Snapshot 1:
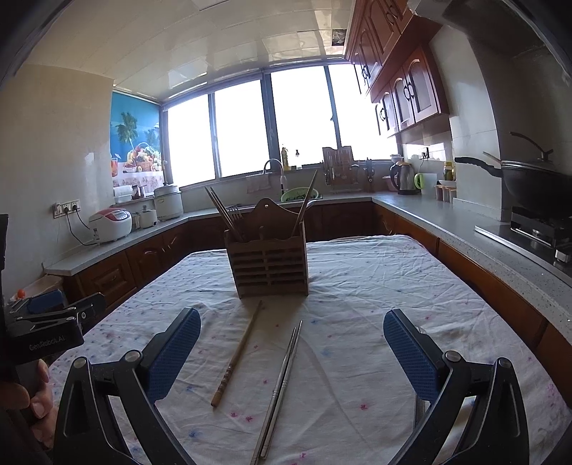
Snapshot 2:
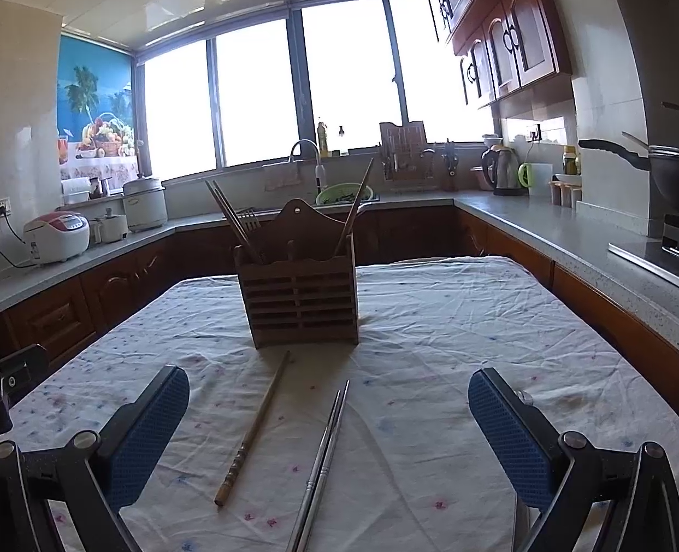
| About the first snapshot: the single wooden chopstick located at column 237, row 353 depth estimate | 0.27 m. |
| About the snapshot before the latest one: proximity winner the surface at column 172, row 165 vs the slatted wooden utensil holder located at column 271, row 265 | The slatted wooden utensil holder located at column 271, row 265. |
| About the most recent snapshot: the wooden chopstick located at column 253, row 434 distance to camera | 0.28 m. |
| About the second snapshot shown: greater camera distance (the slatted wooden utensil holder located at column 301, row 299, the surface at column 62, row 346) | The surface at column 62, row 346. |
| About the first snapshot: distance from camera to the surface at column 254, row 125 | 2.10 m. |
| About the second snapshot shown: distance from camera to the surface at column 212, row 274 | 1.70 m. |
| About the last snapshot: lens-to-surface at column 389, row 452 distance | 0.24 m. |
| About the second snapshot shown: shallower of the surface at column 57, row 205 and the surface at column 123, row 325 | The surface at column 123, row 325. |
